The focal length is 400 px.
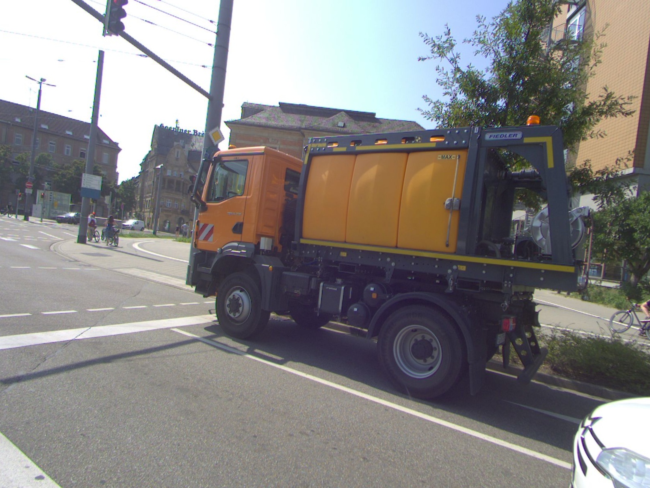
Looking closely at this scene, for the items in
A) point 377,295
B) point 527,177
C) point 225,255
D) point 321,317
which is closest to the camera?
point 377,295

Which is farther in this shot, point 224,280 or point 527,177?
point 224,280

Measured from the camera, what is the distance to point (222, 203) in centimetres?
674

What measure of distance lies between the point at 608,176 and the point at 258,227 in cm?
552

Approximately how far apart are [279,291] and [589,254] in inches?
152

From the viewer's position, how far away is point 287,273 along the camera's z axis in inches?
237

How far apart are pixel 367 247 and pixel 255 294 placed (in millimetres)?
2055

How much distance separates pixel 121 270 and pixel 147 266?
5.46 ft

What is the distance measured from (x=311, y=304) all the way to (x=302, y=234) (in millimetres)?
1152

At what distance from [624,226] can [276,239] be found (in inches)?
892

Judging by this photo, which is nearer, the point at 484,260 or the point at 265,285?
the point at 484,260

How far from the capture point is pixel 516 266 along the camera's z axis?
163 inches

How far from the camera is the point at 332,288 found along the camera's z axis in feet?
18.4

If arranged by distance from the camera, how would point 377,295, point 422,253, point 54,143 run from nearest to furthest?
point 422,253 → point 377,295 → point 54,143

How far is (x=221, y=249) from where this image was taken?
657cm

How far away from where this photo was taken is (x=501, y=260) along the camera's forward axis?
167 inches

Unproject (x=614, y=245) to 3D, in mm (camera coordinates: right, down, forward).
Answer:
(16155, 111, 22259)

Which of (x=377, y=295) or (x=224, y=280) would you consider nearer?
(x=377, y=295)

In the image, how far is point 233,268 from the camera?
7.04 metres

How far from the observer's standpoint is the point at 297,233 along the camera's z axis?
6759 mm

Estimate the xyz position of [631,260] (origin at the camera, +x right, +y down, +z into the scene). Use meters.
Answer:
(17.20, 0.89, 22.33)

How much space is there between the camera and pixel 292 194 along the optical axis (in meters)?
6.94

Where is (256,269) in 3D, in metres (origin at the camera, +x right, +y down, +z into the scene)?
(-1.21, 0.43, 7.04)
